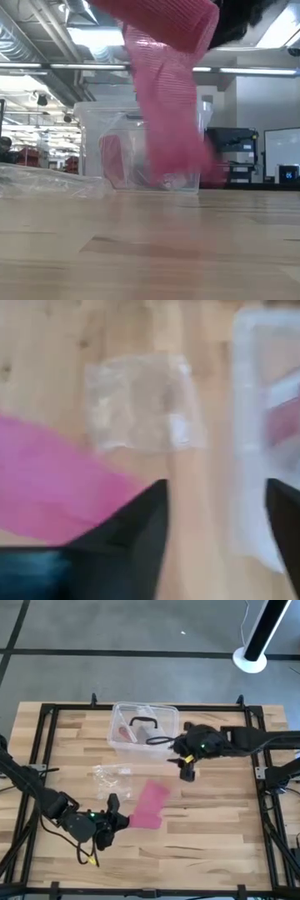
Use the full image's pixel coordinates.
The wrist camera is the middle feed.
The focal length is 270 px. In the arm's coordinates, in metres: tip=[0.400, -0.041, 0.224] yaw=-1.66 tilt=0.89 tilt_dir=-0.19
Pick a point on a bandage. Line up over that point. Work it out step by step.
Bandage: at (9, 471)
Where the gripper would land: (175, 565)
Offset right in the image: about -0.205 m
Offset up in the image: about 0.100 m
Image right, in the arm's axes = (cos(yaw), sin(yaw)) = (cos(-1.66), sin(-1.66)) = (-0.089, -0.996)
Image up, in the arm's axes = (-sin(yaw), cos(yaw)) = (0.996, -0.089)
Move = offset right * image right + offset up * image up = -0.205 * (-0.089, -0.996) + 0.100 * (0.996, -0.089) = (0.118, 0.195) m
New position = tip + move = (0.400, -0.041) + (0.118, 0.195) = (0.518, 0.154) m
Distance to move = sqrt(0.118^2 + 0.195^2) = 0.228 m
Lined up to begin with (within 0.02 m)? 0.228 >= 0.02, so no
